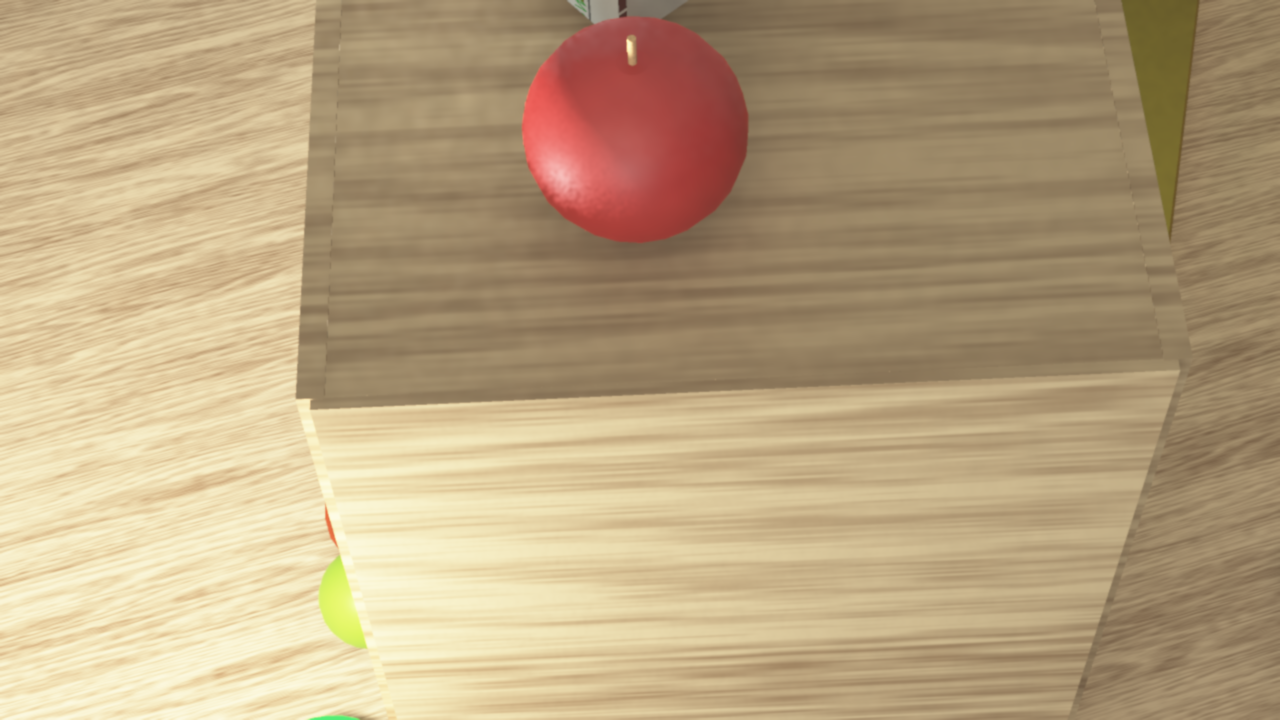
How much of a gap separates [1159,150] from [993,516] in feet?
3.03

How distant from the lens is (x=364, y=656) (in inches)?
55.57

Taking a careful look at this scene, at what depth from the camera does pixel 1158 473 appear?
4.812 ft

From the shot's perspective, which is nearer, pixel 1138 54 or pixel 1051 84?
pixel 1051 84

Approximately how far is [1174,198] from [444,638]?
92.2 cm

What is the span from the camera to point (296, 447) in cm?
149.4

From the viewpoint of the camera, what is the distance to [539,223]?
691 millimetres

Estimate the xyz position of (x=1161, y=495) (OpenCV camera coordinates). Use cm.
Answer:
(33.3, 8.7, 145.8)

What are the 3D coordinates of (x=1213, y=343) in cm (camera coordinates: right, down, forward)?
(38.2, -1.1, 151.9)

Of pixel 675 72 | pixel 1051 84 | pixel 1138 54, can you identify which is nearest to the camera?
pixel 675 72

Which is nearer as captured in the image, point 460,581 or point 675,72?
point 675,72

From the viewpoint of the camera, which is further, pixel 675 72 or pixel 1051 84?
pixel 1051 84

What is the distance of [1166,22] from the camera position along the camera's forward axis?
1.66 meters

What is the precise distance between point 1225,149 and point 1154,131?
0.173ft

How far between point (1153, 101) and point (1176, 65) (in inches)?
1.51

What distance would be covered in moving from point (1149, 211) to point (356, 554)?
0.27m

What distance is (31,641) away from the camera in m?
1.42

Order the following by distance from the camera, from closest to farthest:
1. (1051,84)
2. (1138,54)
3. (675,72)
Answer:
(675,72) < (1051,84) < (1138,54)

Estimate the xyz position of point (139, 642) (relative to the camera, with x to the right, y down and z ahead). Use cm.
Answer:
(-31.2, 17.6, 142.1)

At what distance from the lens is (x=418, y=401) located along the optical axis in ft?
2.16

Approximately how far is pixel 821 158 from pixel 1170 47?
1009 millimetres

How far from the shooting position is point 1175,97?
5.307 feet

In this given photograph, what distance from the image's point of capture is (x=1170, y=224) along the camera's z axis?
61.36 inches
